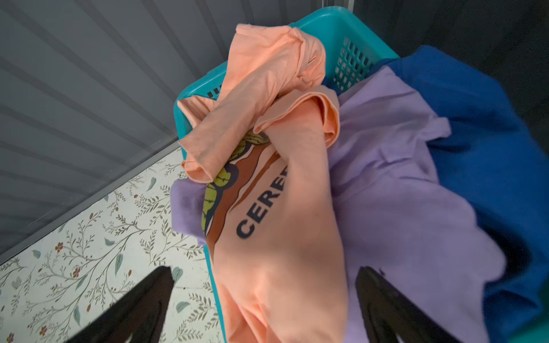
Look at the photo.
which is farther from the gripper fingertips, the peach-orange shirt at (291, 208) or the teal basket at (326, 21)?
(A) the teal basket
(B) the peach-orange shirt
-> A
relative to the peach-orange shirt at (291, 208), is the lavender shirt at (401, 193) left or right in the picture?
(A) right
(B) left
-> A
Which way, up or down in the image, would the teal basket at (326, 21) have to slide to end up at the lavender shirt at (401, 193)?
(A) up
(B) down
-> B
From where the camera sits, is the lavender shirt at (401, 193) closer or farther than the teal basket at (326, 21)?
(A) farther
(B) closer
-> B
